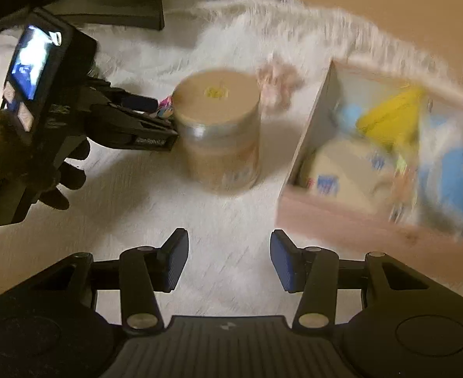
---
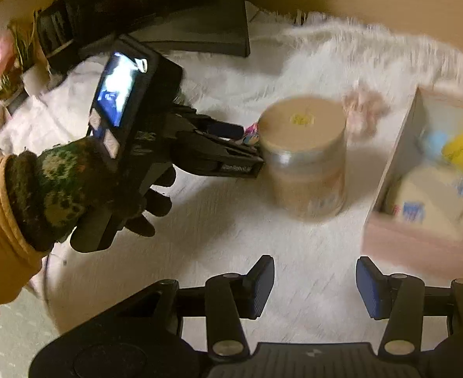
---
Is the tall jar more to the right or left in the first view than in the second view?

left

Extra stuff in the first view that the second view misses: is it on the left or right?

right

